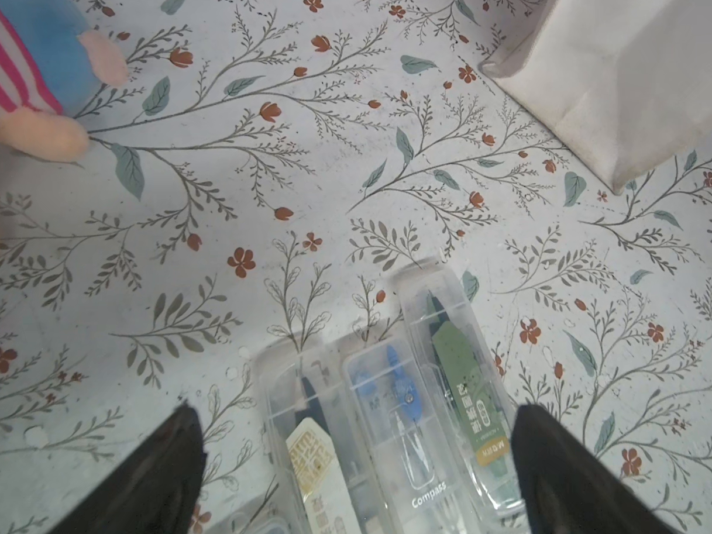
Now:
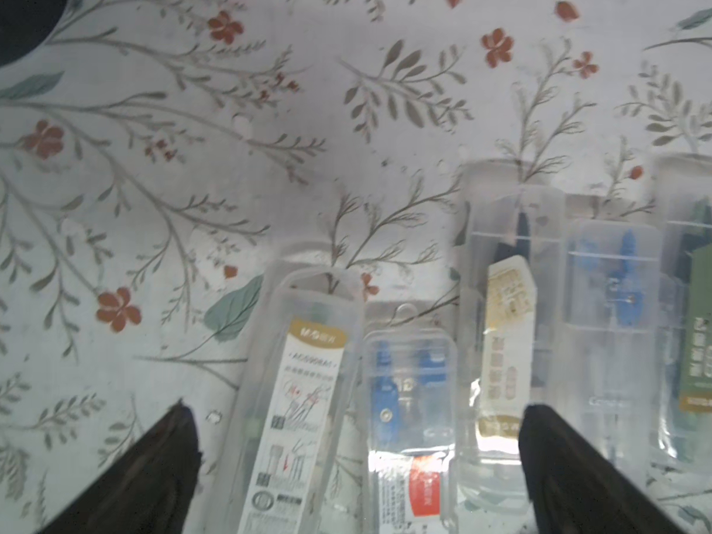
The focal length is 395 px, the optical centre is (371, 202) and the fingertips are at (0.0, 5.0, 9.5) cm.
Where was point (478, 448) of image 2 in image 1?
out of view
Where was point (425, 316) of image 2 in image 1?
[261, 512]
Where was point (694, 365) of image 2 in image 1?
[473, 423]
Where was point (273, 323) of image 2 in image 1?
out of view
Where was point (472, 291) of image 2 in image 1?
[282, 469]
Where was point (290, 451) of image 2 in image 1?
out of view
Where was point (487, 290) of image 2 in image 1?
[291, 462]
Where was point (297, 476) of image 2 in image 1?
out of view
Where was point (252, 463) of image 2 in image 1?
out of view
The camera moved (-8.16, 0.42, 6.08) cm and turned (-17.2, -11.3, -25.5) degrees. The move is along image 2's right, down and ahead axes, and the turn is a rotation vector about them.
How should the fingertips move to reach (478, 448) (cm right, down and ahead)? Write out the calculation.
Match in image 1: out of view, so can't triangulate
Depth ~ 16.7 cm
Right of the camera ~ 4.6 cm
Down from the camera ~ 9.8 cm
From the fingertips = (right, down, depth) - fingertips = (4.6, 9.8, 16.7) - (0.0, 5.0, 9.5) = (4.6, 4.8, 7.2) cm
Is that point where the fingertips would close? no
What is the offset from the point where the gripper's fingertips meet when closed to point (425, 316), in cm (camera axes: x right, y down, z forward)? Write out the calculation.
Match in image 1: (261, 512)
Lens distortion: small
With the camera's turn undone = (261, 512) rotated by (17.2, 11.3, 25.5) degrees = (274, 301)
Parallax in x = 274 - 425 = -151 px
Pixels from centre = 274 - 371 = -97 px
Depth = (focal length * move right - pixels from centre * move ahead) / parallax = (395 * (-8.16) - (-97) * 6.08) / (-151) = (-3223.2 - (-589.76)) / (-151) = -2633.44 / (-151) = 17.4 cm
Right of the camera ~ 2.4 cm
Down from the camera ~ 4.7 cm
From the fingertips = (right, down, depth) - fingertips = (2.4, 4.7, 17.4) - (0.0, 5.0, 9.5) = (2.4, -0.3, 7.9) cm
Is that point where the fingertips would close? no
